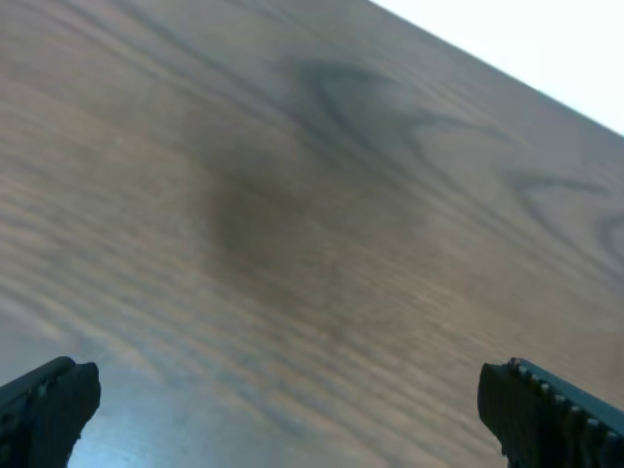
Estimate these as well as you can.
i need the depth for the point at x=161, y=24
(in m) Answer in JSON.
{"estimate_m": 0.319}

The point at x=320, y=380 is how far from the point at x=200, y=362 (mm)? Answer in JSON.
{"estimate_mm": 82}

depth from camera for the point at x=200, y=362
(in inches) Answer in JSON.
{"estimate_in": 10.7}

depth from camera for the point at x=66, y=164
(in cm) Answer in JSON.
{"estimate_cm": 27.7}

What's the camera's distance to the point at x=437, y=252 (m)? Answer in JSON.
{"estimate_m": 0.335}

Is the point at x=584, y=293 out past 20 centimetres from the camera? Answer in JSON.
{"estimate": true}

